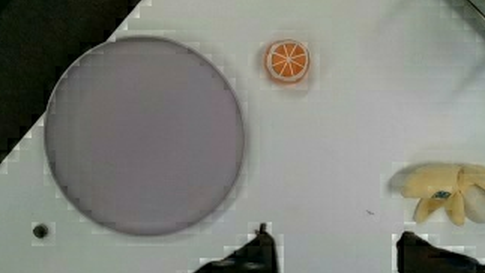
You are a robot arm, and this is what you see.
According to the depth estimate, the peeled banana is 21 inches from the camera.
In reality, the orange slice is 2 inches wide.
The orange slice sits 21 inches from the camera.
